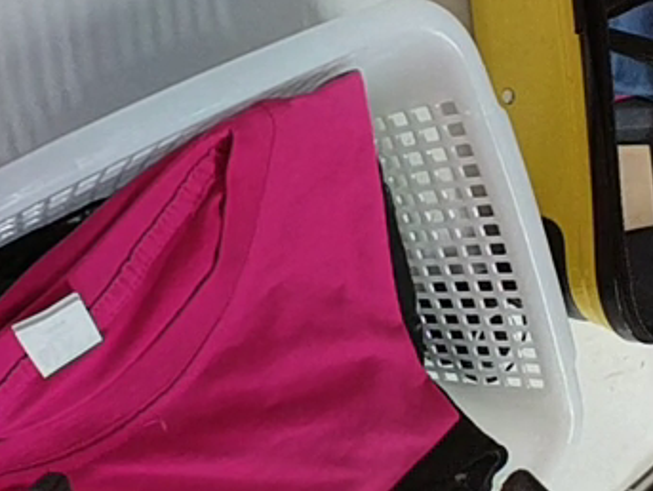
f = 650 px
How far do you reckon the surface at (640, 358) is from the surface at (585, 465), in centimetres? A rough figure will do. 11 centimetres
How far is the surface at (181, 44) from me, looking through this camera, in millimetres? 303 millimetres
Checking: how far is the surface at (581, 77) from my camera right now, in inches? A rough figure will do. 13 inches
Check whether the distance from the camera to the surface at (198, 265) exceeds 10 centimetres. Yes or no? yes
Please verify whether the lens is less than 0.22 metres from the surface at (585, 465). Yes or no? no
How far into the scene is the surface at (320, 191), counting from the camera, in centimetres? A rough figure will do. 27 centimetres
